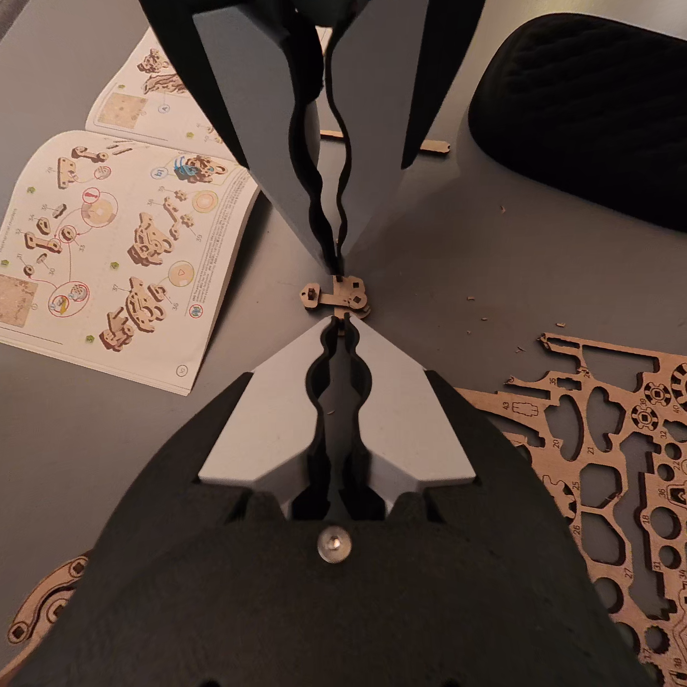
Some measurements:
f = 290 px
[request] I want to know how far pixel [212, 13] is from the camera.
[reply] 0.079 metres
[request] distance from camera to pixel [87, 54]?
[reply] 0.221 metres
[request] Give the depth of pixel [291, 248] relative to the camera.
[reply] 0.176 metres
[request] Please tell me the depth of pixel [622, 464] as seen from the camera.
[reply] 0.137 metres
